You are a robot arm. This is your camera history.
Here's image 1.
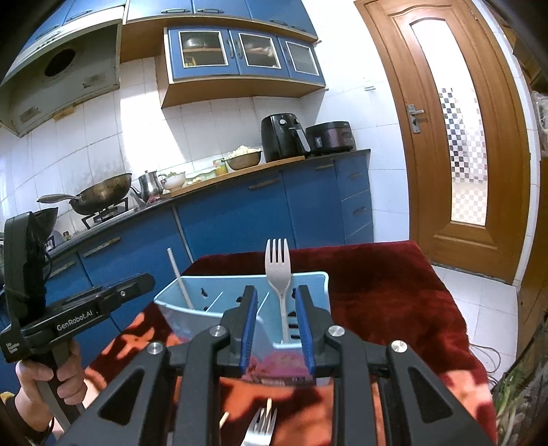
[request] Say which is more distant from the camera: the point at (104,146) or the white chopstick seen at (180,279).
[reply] point at (104,146)
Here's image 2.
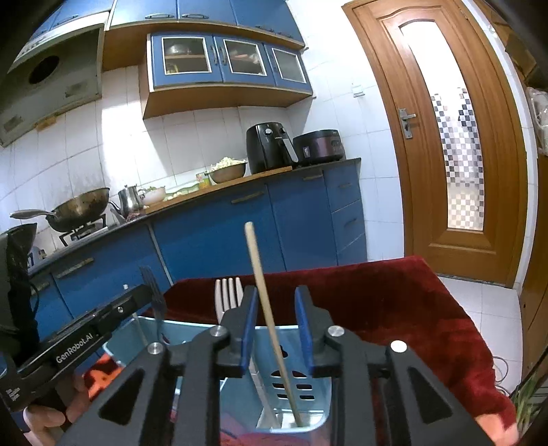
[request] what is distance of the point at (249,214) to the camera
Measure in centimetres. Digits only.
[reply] 77.8
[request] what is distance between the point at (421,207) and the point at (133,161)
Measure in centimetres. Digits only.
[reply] 164.9
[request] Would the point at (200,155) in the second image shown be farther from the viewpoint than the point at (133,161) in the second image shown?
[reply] Yes.
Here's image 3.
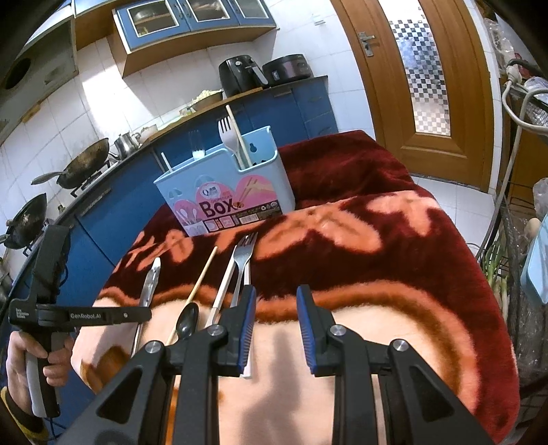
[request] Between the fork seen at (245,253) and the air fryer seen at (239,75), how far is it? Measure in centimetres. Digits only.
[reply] 120.5
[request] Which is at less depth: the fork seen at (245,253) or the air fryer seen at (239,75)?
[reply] fork
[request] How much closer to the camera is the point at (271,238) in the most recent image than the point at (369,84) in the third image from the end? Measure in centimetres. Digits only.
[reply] 74.9
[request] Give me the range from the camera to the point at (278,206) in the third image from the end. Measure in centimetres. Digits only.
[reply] 89.4
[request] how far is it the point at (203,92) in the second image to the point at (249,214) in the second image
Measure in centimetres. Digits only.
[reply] 71.0
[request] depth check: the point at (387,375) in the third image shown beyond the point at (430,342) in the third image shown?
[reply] No.
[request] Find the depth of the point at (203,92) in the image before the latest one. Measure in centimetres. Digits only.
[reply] 84.1
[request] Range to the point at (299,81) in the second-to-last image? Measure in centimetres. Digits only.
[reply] 113.7
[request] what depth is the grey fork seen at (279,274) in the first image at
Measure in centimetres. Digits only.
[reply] 20.5
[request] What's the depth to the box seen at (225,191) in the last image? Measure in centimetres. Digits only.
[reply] 26.6
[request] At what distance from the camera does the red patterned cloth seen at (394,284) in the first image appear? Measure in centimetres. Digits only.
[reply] 28.7
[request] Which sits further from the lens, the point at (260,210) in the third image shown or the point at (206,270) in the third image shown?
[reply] point at (260,210) in the third image shown
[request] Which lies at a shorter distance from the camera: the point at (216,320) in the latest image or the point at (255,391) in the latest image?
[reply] point at (255,391) in the latest image
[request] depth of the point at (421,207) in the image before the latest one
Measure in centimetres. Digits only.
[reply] 103.5
